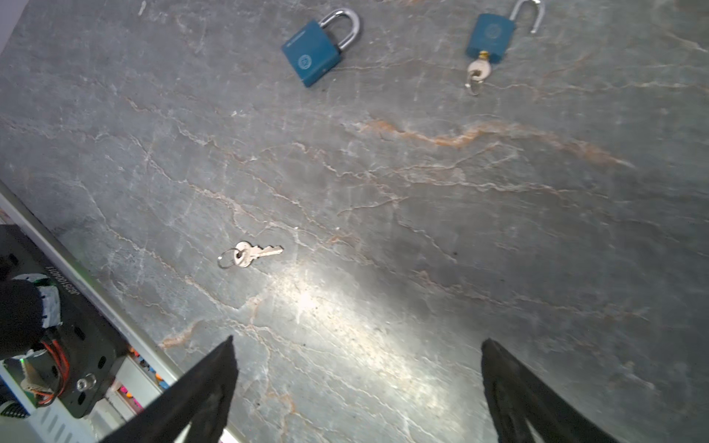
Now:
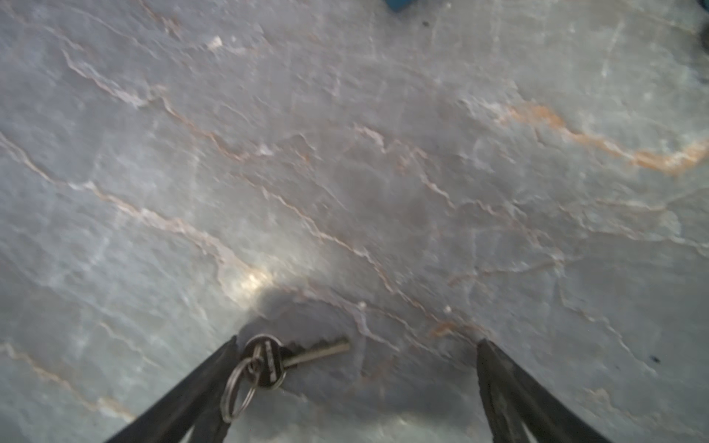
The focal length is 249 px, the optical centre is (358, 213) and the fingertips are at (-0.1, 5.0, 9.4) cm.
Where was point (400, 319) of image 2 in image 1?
[314, 234]
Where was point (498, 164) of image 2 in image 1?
[360, 152]
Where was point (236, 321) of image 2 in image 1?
[240, 238]
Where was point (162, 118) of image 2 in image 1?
[213, 149]
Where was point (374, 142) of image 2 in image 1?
[301, 148]
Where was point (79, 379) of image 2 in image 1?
[178, 267]
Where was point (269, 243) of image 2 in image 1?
[255, 200]
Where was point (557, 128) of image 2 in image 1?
[390, 130]
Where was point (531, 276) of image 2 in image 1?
[380, 209]
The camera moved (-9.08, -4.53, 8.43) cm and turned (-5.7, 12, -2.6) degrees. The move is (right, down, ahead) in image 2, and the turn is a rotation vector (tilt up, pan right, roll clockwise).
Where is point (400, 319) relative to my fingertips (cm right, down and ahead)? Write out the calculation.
Match in image 1: (314, 234)
Lens distortion: small
With the camera's turn undone = (314, 234) rotated by (5.7, -12, 2.6) degrees = (257, 206)
Parallax in x = 257 - 400 = -143 px
Pixels from centre = 257 - 358 = -101 px
Depth = (focal length * move right - pixels from centre * move ahead) / parallax = (249 * (-9.08) - (-101) * 8.43) / (-143) = (-2260.92 - (-851.43)) / (-143) = -1409.49 / (-143) = 9.9 cm
Right of the camera ≈ 1.6 cm
Down from the camera ≈ 4.0 cm
From the fingertips = (right, down, depth) - fingertips = (1.6, 4.0, 9.9) - (-0.1, 5.0, 9.4) = (1.7, -1.0, 0.5) cm
Between the fingers? maybe
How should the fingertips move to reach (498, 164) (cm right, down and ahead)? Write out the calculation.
Match in image 1: (360, 152)
Lens distortion: small
With the camera's turn undone = (360, 152) rotated by (5.7, -12, 2.6) degrees = (310, 122)
Parallax in x = 310 - 498 = -188 px
Pixels from centre = 310 - 358 = -48 px
Depth = (focal length * move right - pixels from centre * move ahead) / parallax = (249 * (-9.08) - (-48) * 8.43) / (-188) = (-2260.92 - (-404.64)) / (-188) = -1856.28 / (-188) = 9.9 cm
Right of the camera ≈ 5.5 cm
Down from the camera ≈ -1.8 cm
From the fingertips = (right, down, depth) - fingertips = (5.5, -1.8, 9.9) - (-0.1, 5.0, 9.4) = (5.6, -6.8, 0.5) cm
Between the fingers? no
